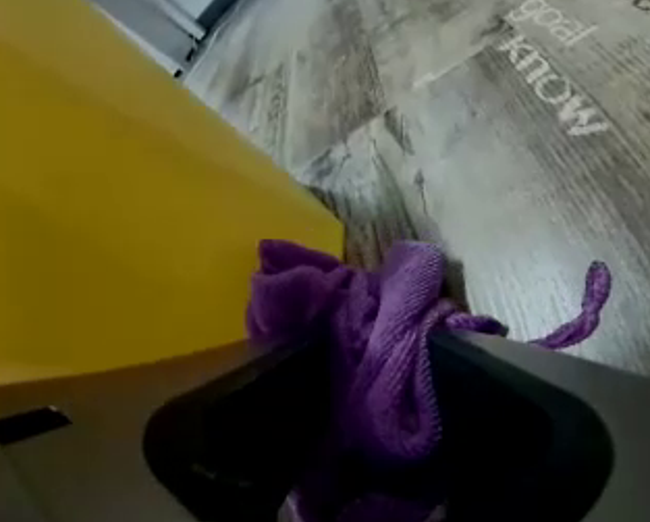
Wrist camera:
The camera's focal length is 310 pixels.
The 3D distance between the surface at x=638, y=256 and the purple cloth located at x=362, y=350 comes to 100 mm.
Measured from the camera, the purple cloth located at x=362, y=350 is 108 mm away.
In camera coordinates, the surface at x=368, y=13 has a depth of 251 mm.
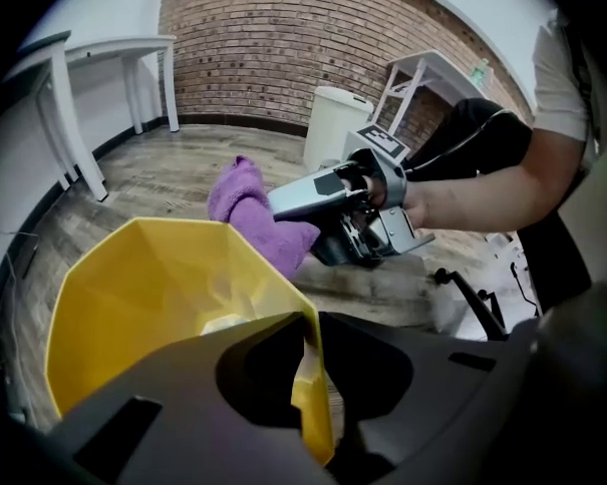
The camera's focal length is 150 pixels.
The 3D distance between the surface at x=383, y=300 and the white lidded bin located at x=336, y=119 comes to 697 mm.
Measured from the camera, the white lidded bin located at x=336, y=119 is 508 mm away.
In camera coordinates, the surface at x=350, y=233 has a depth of 169 mm.
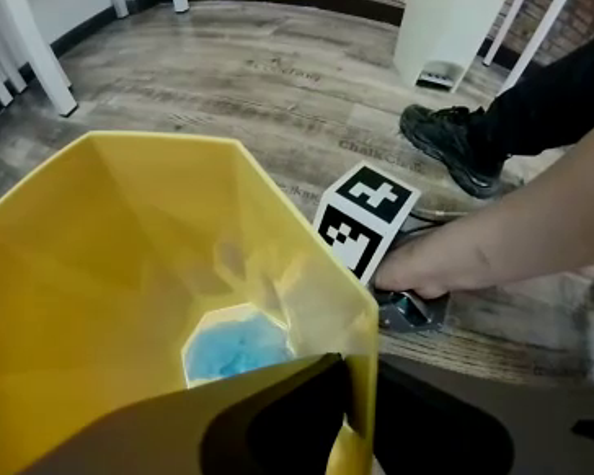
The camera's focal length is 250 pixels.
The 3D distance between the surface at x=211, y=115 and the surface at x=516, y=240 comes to 631 mm.
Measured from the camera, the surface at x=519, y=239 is 128 mm away.
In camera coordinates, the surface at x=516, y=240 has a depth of 131 mm.
